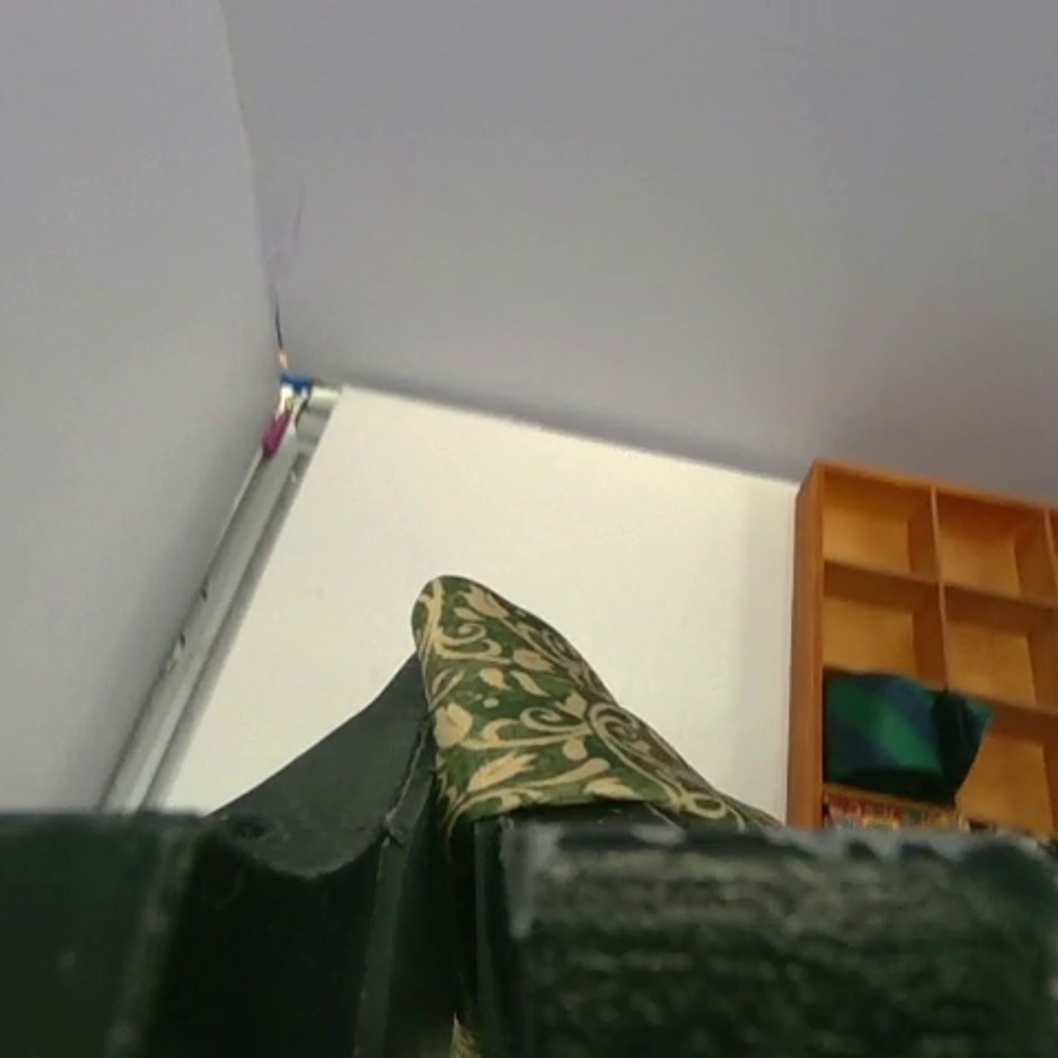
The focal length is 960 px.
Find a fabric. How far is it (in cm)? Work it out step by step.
Pixel: (907, 728)
Edges: (826, 719), (976, 755)
Apparent span = √((976 − 826)² + (755 − 719)²) = 154 px
Real span ≈ 8.7 cm
Distance = focal length × real span ÷ apparent span = 960 × 8.7 ÷ 154 = 54.2 cm
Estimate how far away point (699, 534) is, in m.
0.723
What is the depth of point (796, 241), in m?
0.592
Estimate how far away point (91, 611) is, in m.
0.545
